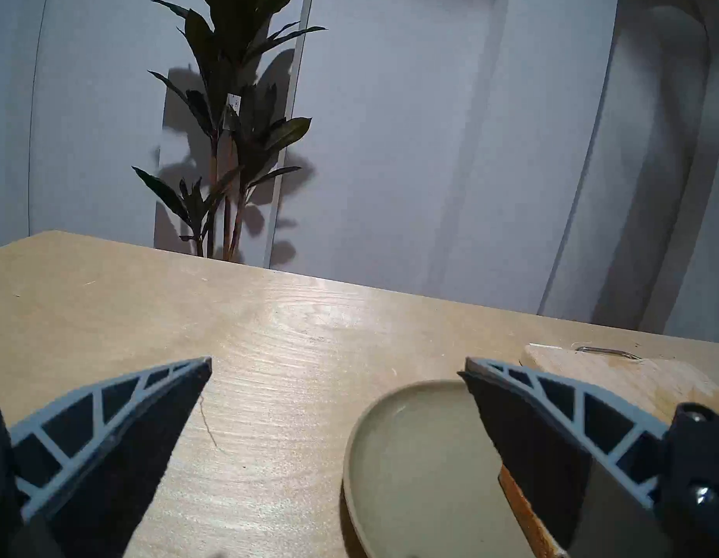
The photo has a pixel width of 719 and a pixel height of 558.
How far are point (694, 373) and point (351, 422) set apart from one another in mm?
423

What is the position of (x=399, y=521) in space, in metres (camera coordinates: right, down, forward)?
(0.021, 0.121, 0.183)

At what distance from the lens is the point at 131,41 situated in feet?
4.784

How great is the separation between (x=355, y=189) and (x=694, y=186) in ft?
5.848

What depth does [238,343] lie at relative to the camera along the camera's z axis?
12.71 inches

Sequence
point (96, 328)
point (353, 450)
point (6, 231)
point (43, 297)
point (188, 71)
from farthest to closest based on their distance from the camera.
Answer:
point (6, 231), point (188, 71), point (43, 297), point (96, 328), point (353, 450)

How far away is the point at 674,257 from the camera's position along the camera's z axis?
183.9 cm

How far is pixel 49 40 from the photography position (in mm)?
1416

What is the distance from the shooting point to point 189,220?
1.347 meters

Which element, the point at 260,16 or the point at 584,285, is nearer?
the point at 260,16

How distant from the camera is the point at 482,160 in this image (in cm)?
154.6

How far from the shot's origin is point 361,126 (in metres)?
1.654

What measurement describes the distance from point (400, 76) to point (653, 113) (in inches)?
52.23

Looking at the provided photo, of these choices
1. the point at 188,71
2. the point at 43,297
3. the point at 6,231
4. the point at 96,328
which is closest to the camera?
the point at 96,328

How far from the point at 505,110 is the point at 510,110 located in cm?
2.2

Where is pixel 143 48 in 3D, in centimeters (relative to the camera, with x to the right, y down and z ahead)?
(-96.3, -102.1, 147.3)

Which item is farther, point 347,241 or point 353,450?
point 347,241

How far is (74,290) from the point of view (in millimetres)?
340

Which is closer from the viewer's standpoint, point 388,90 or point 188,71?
point 188,71

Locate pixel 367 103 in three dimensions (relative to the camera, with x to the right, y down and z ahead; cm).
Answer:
(3.8, -77.8, 162.3)

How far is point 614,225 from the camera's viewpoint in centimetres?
186.8

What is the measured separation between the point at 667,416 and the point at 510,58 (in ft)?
5.063

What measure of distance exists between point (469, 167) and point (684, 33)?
147.8 centimetres
